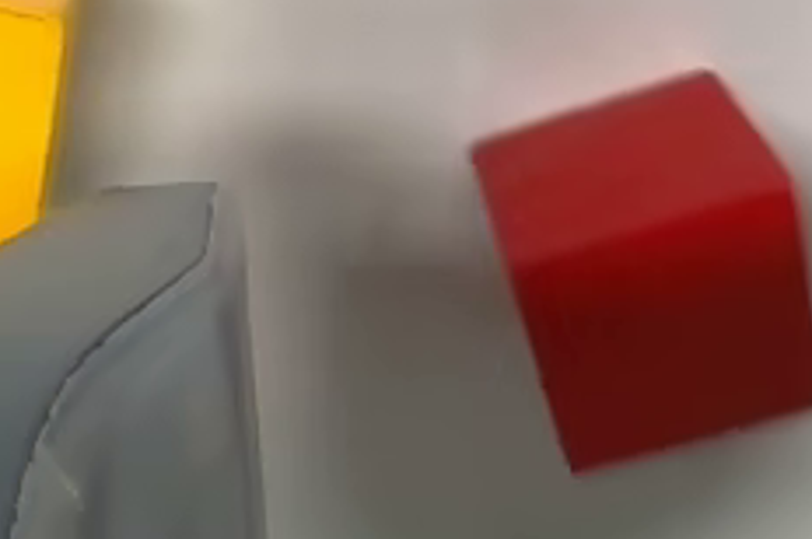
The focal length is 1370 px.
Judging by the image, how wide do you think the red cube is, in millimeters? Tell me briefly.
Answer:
Around 39 millimeters across.
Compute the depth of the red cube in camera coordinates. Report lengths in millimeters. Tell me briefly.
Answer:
About 190 millimeters.
